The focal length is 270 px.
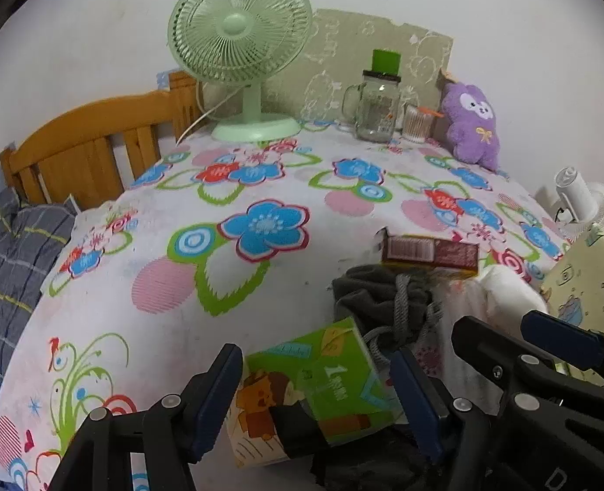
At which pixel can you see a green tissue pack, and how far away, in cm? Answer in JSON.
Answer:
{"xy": [312, 388], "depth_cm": 10.0}

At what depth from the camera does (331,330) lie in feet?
0.384

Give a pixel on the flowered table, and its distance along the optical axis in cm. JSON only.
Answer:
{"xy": [207, 257], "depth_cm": 21.2}

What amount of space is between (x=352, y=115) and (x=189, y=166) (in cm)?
39.0

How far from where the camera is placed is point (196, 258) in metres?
0.211

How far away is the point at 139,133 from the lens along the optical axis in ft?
1.833

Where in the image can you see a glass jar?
(375,104)

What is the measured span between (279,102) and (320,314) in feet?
1.802

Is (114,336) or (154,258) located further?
(154,258)

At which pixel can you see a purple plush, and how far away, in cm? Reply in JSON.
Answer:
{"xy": [473, 126], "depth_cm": 43.9}

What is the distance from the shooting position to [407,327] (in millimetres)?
135

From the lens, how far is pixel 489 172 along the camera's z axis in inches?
17.86

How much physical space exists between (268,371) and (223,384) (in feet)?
0.094

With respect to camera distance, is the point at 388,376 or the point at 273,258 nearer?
the point at 388,376

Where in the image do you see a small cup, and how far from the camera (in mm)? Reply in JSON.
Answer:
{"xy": [417, 124], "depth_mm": 501}

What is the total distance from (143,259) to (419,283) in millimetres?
218

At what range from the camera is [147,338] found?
0.150 m

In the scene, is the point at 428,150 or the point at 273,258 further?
the point at 428,150

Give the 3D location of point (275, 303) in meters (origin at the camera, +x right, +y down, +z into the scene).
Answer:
(-0.018, 0.039, 0.179)

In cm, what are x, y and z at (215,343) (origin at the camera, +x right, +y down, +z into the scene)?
(-5.4, 5.9, 15.2)

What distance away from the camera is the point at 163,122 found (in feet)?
1.800

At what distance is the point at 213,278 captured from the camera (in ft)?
0.639

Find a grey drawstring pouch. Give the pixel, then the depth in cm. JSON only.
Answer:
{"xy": [382, 297], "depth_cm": 14.6}
